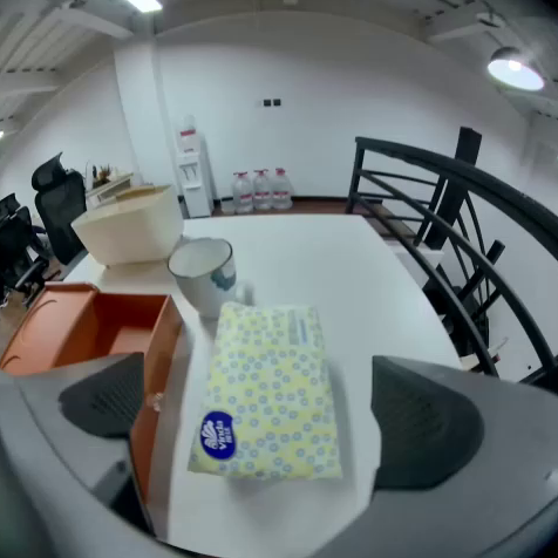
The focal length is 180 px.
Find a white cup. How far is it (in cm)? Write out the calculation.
Position in the image: (211, 286)
Edges: (180, 290), (233, 259)
Span in the image = √((233 - 180)² + (290 - 259)²) = 61 px
True span ≈ 7.2 cm
Depth = focal length · true span / span in the image = 180 · 7.2 / 61 = 21.2 cm
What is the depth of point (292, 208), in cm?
227.3
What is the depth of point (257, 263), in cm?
34.1
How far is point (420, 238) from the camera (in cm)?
123.4
